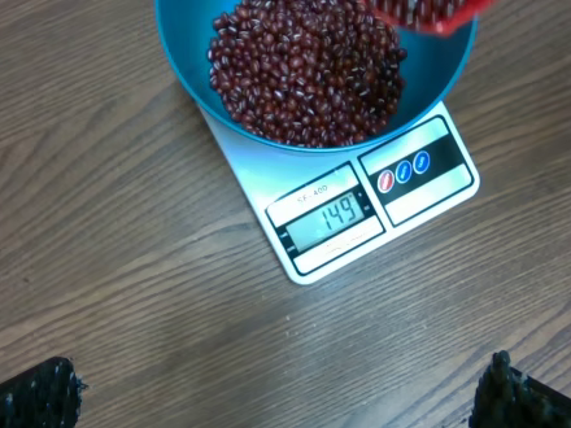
The side of the gripper that the white scale at <367, 209> is on is the right.
Only counting the approach direction, the blue bowl at <186, 53> is forward of the fingertip plane by 7.5 in.
To face the blue bowl at <186, 53> head-on, the hand should translate 2.2 in to the left and 2.3 in up.
The forward distance from the fingertips along the gripper's axis to the white scale at <367, 209> is 7.8 in.
